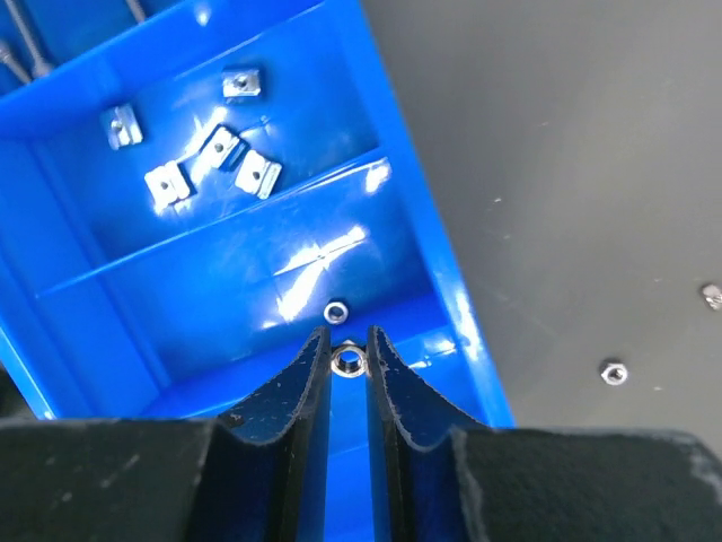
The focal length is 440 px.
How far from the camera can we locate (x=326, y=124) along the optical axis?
0.23 meters

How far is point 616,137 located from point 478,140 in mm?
71

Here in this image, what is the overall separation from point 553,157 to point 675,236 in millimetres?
80

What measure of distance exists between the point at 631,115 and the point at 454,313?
151 mm

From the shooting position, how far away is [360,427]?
0.894 ft

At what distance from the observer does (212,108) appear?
9.32 inches

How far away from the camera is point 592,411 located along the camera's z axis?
0.869 feet

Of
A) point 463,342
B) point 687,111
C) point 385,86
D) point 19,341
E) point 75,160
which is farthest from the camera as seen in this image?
point 75,160

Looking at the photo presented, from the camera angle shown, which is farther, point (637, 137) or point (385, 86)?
point (637, 137)

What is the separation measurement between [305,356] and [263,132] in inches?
6.45

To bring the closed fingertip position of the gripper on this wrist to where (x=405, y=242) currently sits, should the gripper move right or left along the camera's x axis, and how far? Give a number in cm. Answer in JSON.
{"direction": "right", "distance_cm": 2.8}

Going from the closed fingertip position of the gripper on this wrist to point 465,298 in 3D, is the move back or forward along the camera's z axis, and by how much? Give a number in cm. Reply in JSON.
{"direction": "forward", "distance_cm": 2.1}

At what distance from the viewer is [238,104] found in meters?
0.23

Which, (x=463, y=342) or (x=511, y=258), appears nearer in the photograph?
(x=463, y=342)

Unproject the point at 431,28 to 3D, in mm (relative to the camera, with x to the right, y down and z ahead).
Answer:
(36, -125, 223)

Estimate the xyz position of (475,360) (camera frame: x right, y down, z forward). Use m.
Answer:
(0.046, 0.034, 0.175)

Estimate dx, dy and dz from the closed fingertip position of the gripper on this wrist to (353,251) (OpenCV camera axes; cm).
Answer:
(0.0, -3.3, 10.0)

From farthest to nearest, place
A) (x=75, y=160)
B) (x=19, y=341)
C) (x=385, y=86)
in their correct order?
1. (x=75, y=160)
2. (x=19, y=341)
3. (x=385, y=86)

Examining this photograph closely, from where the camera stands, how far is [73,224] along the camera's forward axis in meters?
0.25

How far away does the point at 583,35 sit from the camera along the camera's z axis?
21.8 cm

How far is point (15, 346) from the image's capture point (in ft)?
0.64

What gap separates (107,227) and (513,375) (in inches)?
10.08

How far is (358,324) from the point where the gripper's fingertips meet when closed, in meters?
0.10

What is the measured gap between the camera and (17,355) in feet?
0.64

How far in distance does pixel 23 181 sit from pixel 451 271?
0.734 feet

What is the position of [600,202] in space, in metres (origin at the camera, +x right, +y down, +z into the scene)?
(0.129, -0.039, 0.236)
